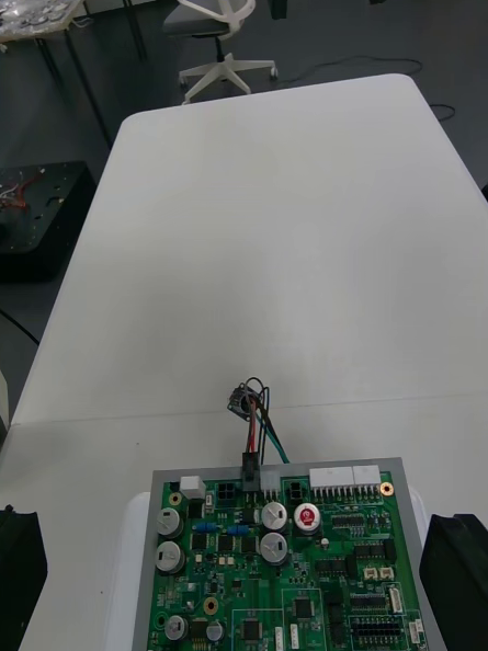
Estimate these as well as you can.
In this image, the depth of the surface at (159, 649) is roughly 27.2 centimeters.
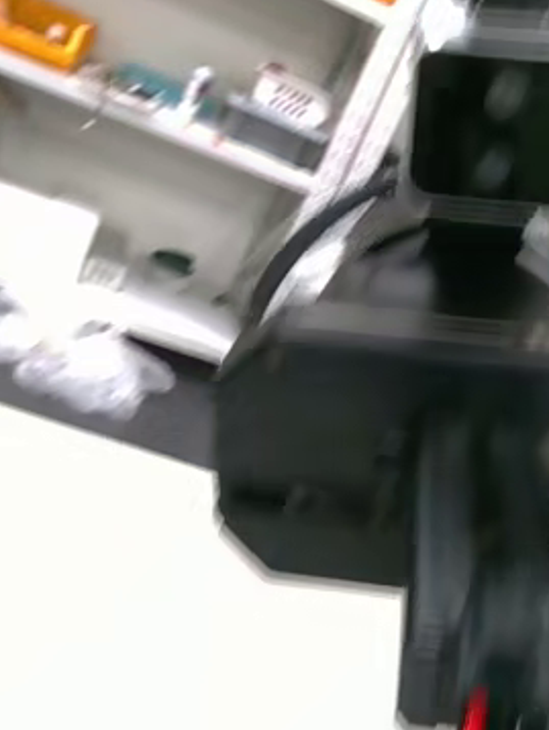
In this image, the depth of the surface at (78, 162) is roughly 276.5 centimeters.
